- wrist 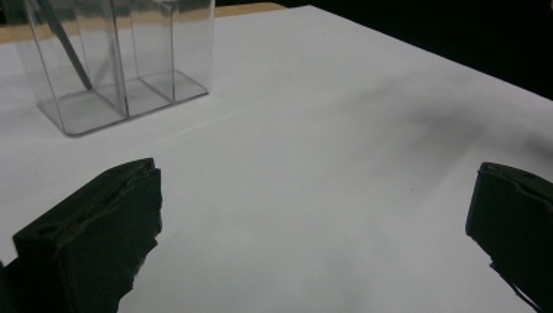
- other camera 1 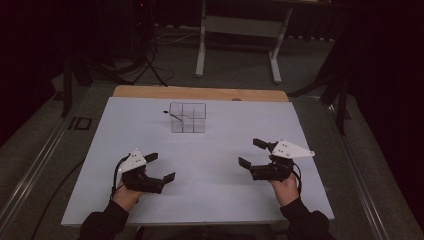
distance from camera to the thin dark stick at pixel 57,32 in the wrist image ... 18.6 cm
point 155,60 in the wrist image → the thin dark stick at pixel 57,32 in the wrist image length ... 6.6 cm
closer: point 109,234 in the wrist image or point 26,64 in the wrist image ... point 109,234 in the wrist image
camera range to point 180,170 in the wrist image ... 21.8 cm
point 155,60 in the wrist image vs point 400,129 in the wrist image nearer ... point 155,60 in the wrist image
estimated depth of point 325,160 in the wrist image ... 25.4 cm
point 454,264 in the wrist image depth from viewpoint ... 19.4 cm
